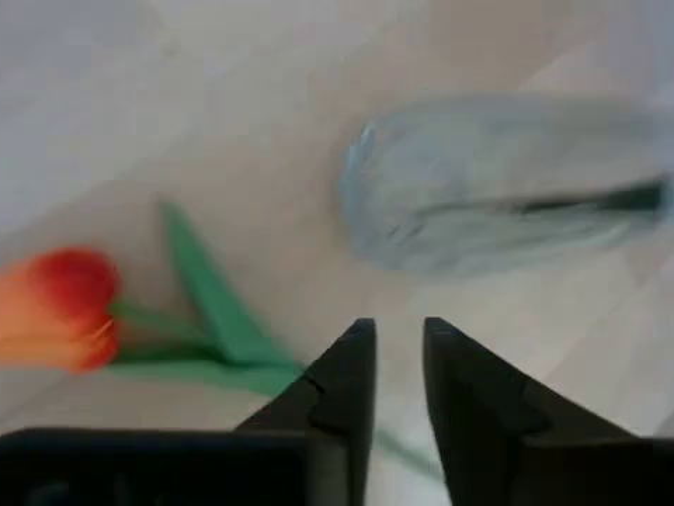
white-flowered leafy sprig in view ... false
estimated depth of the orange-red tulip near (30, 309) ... 15.1 centimetres
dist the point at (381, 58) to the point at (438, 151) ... 5.1 centimetres
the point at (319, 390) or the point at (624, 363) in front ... the point at (319, 390)
